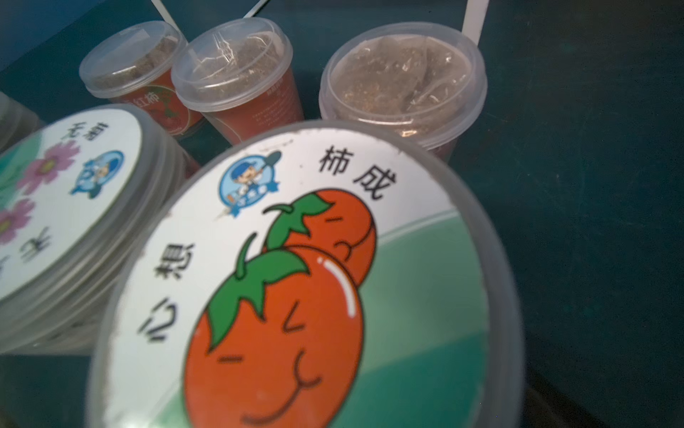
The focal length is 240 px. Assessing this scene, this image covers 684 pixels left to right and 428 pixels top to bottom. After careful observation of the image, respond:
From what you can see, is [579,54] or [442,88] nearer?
[442,88]

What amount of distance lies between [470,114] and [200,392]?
0.425 feet

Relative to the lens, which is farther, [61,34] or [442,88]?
[61,34]

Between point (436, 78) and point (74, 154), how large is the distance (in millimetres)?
157

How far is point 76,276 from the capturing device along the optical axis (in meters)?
0.067

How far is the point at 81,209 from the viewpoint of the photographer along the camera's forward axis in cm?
7.3

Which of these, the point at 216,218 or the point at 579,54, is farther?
the point at 579,54

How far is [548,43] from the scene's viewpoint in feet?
0.684

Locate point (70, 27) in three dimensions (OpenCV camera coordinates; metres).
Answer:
(-0.569, -0.340, 0.498)

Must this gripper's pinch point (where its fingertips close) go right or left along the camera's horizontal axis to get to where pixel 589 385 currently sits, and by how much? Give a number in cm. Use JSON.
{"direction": "right", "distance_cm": 10.1}

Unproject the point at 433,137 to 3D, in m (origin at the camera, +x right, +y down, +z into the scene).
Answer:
(0.041, -0.028, 0.108)

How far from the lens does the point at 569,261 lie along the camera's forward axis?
0.122 m

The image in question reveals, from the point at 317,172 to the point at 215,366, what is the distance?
0.167ft

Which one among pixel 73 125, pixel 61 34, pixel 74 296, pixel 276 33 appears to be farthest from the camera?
pixel 61 34

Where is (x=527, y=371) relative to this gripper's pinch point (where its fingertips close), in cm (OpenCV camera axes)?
(8.0, 1.7, 0.9)

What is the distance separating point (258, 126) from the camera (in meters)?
0.167

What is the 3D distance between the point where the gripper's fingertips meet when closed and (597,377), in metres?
0.106

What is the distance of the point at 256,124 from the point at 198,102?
36 mm

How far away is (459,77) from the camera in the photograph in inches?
4.62

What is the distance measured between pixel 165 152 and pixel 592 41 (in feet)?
1.039

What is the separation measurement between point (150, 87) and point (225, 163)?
0.569 feet

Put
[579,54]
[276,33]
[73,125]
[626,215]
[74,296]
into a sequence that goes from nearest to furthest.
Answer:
[74,296]
[73,125]
[626,215]
[276,33]
[579,54]

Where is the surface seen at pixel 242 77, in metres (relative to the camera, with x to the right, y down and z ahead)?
(-0.063, -0.074, 0.152)

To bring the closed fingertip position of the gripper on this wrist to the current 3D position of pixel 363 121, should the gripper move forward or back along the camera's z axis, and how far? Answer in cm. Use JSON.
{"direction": "forward", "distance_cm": 1.8}

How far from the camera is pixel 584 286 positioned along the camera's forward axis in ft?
0.379

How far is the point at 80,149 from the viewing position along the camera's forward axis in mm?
90

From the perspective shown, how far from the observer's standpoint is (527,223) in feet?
0.444
